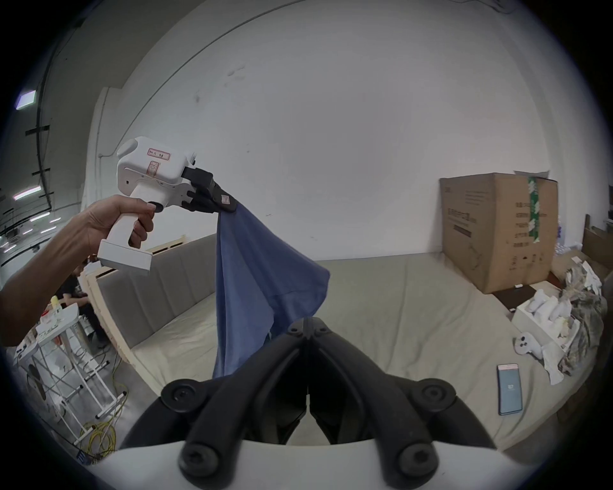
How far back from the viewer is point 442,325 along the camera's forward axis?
0.450 metres

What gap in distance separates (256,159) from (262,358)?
4.757ft

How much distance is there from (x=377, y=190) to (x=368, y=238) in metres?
0.333

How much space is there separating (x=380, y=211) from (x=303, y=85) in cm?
109.0

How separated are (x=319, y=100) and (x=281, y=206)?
33.43 inches

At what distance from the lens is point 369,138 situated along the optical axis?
3.292 ft

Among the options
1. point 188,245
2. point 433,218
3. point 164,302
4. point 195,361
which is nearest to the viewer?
point 195,361

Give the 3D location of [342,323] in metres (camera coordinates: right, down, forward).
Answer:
(0.128, 0.280, 0.602)

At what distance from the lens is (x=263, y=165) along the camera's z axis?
127.1 cm

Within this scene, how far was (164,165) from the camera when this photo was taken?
19.0cm

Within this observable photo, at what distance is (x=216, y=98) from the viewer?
121.4 centimetres

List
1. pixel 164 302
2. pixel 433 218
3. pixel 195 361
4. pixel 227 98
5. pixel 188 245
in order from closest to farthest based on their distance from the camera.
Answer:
pixel 195 361 → pixel 164 302 → pixel 188 245 → pixel 433 218 → pixel 227 98

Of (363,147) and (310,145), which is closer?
(363,147)

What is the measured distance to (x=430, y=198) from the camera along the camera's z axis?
0.989 m

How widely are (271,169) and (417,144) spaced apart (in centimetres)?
104.6

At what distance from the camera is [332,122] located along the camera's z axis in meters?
1.040

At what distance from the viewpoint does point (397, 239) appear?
1133 millimetres

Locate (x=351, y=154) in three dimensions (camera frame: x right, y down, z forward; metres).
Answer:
(0.299, -0.594, 1.072)

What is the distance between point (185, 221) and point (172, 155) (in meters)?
1.857

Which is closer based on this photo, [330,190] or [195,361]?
[195,361]

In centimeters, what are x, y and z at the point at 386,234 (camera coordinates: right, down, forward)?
(54.2, -7.4, 114.6)

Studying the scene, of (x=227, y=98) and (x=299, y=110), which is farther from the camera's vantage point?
(x=227, y=98)

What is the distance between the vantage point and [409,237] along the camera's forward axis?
1104mm
